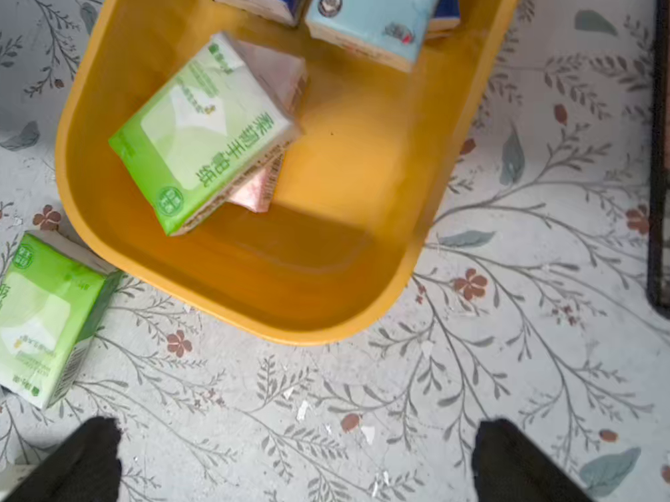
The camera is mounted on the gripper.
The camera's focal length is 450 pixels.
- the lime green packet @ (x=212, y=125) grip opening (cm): 7.0
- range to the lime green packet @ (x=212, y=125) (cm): 19.6
